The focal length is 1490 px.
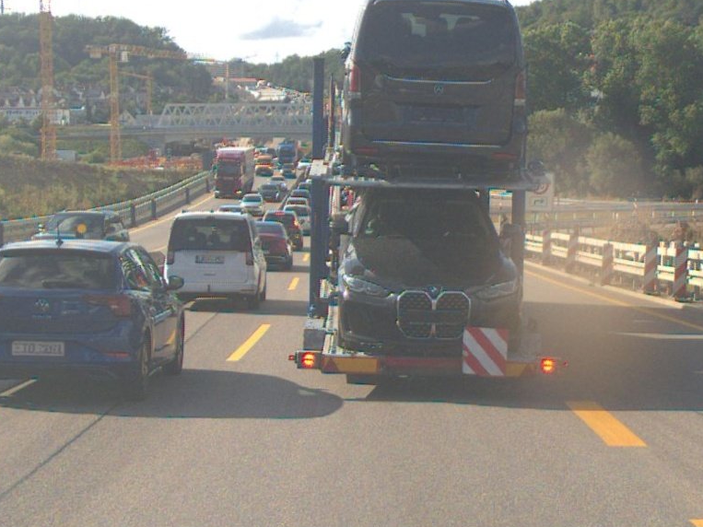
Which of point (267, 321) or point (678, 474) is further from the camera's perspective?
point (267, 321)

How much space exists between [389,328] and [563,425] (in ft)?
8.09

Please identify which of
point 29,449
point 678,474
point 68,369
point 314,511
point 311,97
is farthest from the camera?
point 311,97

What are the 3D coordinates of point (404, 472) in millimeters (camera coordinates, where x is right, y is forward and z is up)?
(356, 9838, -1314)

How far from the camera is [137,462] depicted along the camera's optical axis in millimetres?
10191

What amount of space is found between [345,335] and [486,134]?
234 centimetres

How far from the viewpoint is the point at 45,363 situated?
42.7ft

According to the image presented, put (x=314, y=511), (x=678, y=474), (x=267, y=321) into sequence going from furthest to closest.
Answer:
(x=267, y=321) > (x=678, y=474) > (x=314, y=511)

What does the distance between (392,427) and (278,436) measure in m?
1.00

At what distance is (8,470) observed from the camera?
9.95 m

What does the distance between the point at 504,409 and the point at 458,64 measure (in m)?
3.26

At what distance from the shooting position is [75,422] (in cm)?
1247

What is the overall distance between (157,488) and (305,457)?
157 centimetres

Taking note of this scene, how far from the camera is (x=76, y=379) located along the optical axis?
42.5 feet

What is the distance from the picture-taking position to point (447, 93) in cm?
1450

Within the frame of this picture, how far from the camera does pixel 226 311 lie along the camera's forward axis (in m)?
28.0

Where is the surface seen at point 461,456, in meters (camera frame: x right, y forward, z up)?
(0.78, 10.54, -1.30)

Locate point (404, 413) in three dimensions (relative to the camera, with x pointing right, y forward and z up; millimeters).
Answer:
(478, 13304, -1272)

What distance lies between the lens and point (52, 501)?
8839 millimetres

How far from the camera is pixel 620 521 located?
826cm

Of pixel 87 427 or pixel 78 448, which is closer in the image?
pixel 78 448

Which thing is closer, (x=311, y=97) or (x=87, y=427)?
(x=87, y=427)

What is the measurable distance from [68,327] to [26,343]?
1.25ft
